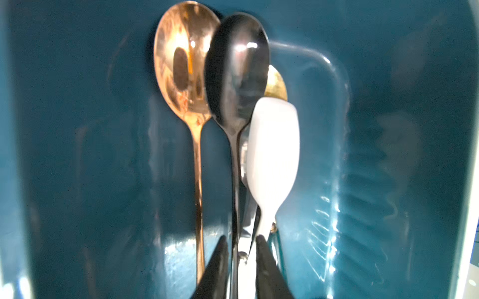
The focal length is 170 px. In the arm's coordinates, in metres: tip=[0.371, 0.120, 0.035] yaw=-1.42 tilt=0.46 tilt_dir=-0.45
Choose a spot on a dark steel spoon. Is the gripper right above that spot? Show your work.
Dark steel spoon: at (237, 70)
Spot straight below the gripper: (236, 237)
Gap right in the picture ~ 0.000 m
Gap up in the picture ~ 0.090 m
Picture right, in the arm's axes = (cos(yaw), sin(yaw)) = (cos(-1.42), sin(-1.42)) = (0.150, -0.989)
Picture up, in the arm's axes = (-sin(yaw), cos(yaw)) = (0.989, 0.150)
Move = gap right * picture right + gap up * picture up = 0.000 * (0.150, -0.989) + 0.090 * (0.989, 0.150) = (0.089, 0.013) m
Target = tip + move = (0.371, 0.120) + (0.089, 0.013) = (0.460, 0.133) m
Distance to move = sqrt(0.089**2 + 0.013**2) = 0.090 m
Lined up (within 0.02 m)? 0.090 >= 0.02, so no
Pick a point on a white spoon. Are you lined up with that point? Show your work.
White spoon: at (273, 145)
Spot straight below the gripper: (236, 237)
Gap right in the picture ~ 0.017 m
Gap up in the picture ~ 0.053 m
Picture right, in the arm's axes = (cos(yaw), sin(yaw)) = (cos(-1.42), sin(-1.42)) = (0.150, -0.989)
Picture up, in the arm's axes = (-sin(yaw), cos(yaw)) = (0.989, 0.150)
Move = gap right * picture right + gap up * picture up = 0.017 * (0.150, -0.989) + 0.053 * (0.989, 0.150) = (0.055, -0.009) m
Target = tip + move = (0.371, 0.120) + (0.055, -0.009) = (0.426, 0.111) m
Distance to move = sqrt(0.055**2 + (-0.009)**2) = 0.056 m
Lined up (within 0.02 m)? 0.056 >= 0.02, so no
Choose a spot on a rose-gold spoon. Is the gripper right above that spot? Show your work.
Rose-gold spoon: at (185, 64)
Spot straight below the gripper: (236, 237)
Gap right in the picture ~ -0.027 m
Gap up in the picture ~ 0.093 m
Picture right, in the arm's axes = (cos(yaw), sin(yaw)) = (cos(-1.42), sin(-1.42)) = (0.150, -0.989)
Picture up, in the arm's axes = (-sin(yaw), cos(yaw)) = (0.989, 0.150)
Move = gap right * picture right + gap up * picture up = -0.027 * (0.150, -0.989) + 0.093 * (0.989, 0.150) = (0.088, 0.041) m
Target = tip + move = (0.371, 0.120) + (0.088, 0.041) = (0.459, 0.161) m
Distance to move = sqrt(0.088**2 + 0.041**2) = 0.097 m
Lined up (within 0.02 m)? 0.097 >= 0.02, so no
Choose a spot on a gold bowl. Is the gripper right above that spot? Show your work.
Gold bowl: at (278, 85)
Spot straight below the gripper: (236, 237)
Gap right in the picture ~ 0.028 m
Gap up in the picture ~ 0.087 m
Picture right, in the arm's axes = (cos(yaw), sin(yaw)) = (cos(-1.42), sin(-1.42)) = (0.150, -0.989)
Picture up, in the arm's axes = (-sin(yaw), cos(yaw)) = (0.989, 0.150)
Move = gap right * picture right + gap up * picture up = 0.028 * (0.150, -0.989) + 0.087 * (0.989, 0.150) = (0.090, -0.015) m
Target = tip + move = (0.371, 0.120) + (0.090, -0.015) = (0.461, 0.105) m
Distance to move = sqrt(0.090**2 + (-0.015)**2) = 0.091 m
Lined up (within 0.02 m)? 0.091 >= 0.02, so no
